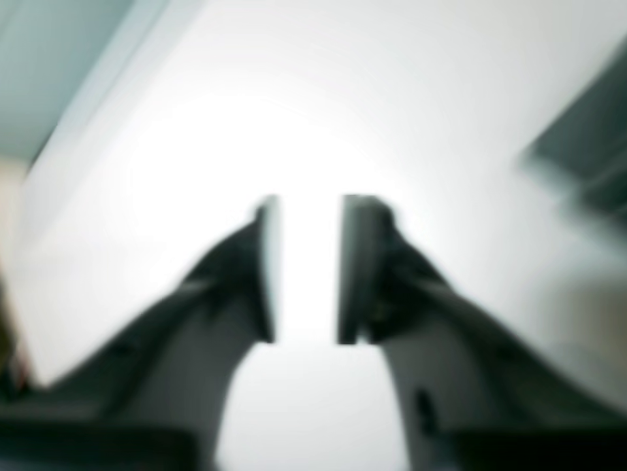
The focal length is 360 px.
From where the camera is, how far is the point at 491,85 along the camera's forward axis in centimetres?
23.7

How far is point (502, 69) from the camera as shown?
23.5cm

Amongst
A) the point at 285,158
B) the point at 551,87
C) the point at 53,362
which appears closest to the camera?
the point at 551,87

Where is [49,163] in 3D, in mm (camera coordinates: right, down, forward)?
(-396, -107, 533)

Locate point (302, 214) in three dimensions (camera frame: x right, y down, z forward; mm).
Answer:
(-9, -17, 294)

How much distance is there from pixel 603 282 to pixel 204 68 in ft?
1.295

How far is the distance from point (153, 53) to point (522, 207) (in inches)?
17.30

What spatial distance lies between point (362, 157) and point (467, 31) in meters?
0.114

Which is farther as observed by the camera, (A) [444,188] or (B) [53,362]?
(B) [53,362]

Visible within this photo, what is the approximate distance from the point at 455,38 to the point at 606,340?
0.710ft

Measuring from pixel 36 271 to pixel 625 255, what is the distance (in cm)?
63.8

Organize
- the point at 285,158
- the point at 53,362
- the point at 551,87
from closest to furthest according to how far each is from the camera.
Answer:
the point at 551,87, the point at 285,158, the point at 53,362

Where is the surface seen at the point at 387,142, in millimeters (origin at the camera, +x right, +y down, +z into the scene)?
(56, -70, 268)

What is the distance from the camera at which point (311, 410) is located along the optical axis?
265mm

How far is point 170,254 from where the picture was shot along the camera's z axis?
1.198ft

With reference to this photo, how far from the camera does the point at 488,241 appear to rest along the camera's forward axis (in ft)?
0.731

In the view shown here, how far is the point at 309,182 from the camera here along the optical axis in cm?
29.6

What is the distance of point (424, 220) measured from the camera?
0.245 metres

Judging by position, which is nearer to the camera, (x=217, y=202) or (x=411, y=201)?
(x=411, y=201)

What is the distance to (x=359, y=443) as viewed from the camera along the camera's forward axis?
9.64 inches

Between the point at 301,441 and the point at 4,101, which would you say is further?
the point at 4,101

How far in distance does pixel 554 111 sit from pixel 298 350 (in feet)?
0.783

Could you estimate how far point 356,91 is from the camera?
289mm
